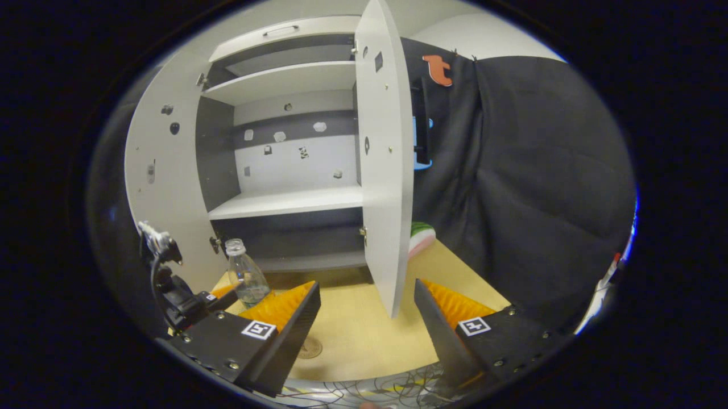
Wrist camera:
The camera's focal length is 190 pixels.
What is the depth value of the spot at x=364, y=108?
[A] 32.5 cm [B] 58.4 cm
[A] 32.5 cm

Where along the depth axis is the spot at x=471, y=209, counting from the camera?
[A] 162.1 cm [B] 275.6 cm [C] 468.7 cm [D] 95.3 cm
[D] 95.3 cm

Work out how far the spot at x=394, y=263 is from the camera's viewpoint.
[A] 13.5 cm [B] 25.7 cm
[B] 25.7 cm

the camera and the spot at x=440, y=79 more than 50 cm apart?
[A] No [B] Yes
[B] Yes

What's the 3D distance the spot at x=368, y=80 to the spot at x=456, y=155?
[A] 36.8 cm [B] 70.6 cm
[B] 70.6 cm

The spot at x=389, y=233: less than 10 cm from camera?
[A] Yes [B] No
[B] No

